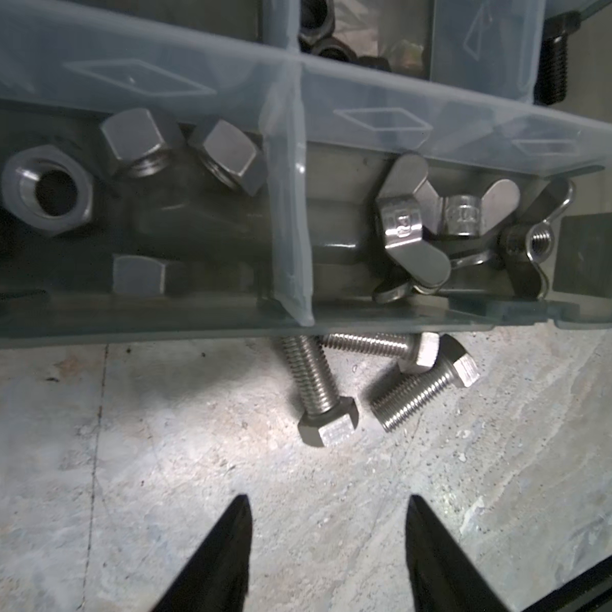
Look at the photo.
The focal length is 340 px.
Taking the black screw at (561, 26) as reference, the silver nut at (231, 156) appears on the left side in the photo.
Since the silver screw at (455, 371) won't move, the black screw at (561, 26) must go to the left in the image to meet it.
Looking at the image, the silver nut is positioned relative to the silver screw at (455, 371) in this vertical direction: up.
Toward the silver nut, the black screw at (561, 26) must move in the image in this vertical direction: down.
